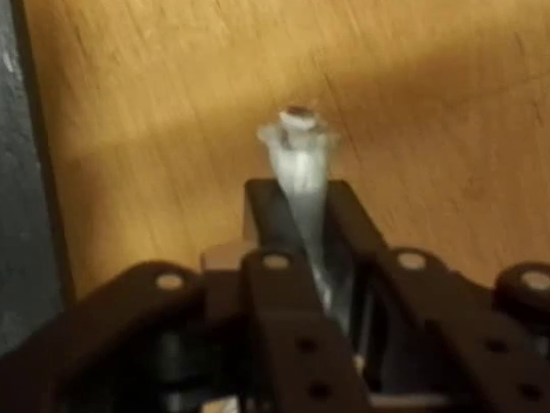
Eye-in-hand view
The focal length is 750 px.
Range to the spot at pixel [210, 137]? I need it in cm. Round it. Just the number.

27

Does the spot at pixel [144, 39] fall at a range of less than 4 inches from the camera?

no

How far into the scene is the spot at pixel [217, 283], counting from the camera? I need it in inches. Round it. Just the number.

5

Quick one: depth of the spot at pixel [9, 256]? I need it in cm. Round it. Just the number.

22

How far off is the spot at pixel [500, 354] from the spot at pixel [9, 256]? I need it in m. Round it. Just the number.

0.16

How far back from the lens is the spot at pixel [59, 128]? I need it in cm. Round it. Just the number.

27

